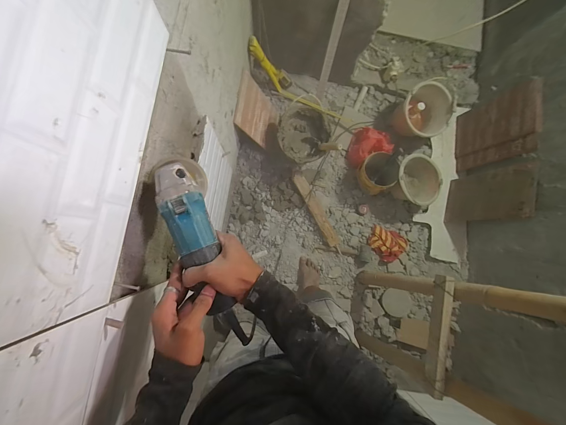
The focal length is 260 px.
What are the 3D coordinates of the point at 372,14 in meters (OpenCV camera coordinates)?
(0.342, -0.757, 0.991)

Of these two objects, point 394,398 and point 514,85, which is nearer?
point 394,398

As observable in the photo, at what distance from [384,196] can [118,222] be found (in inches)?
50.70

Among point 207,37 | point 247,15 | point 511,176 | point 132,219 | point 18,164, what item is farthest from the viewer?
point 511,176

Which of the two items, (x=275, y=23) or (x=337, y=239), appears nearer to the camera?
(x=275, y=23)

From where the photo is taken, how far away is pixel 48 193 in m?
0.23

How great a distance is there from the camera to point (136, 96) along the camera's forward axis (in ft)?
1.09

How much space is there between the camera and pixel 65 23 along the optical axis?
0.22 metres

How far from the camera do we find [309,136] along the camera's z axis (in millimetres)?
1253

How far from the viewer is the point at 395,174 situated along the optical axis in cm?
123.6

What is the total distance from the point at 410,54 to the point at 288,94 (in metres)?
0.69

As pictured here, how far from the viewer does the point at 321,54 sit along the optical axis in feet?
4.05

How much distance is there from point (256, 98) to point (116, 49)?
3.173 feet

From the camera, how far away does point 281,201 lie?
134.1cm

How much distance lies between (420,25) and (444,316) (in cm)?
139.1

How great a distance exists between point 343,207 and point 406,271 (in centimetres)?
45.9

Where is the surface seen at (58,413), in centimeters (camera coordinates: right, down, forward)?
(-24.4, 21.8, 28.1)

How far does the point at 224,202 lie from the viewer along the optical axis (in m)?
1.04

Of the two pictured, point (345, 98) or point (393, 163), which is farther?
point (345, 98)

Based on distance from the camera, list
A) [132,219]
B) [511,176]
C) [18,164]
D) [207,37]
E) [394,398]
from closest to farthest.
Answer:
[18,164], [394,398], [132,219], [207,37], [511,176]

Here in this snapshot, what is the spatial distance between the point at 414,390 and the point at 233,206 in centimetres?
113.6

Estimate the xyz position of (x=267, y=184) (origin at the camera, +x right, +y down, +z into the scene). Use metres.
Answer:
(-0.080, -0.145, 1.355)

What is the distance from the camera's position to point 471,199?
4.188ft
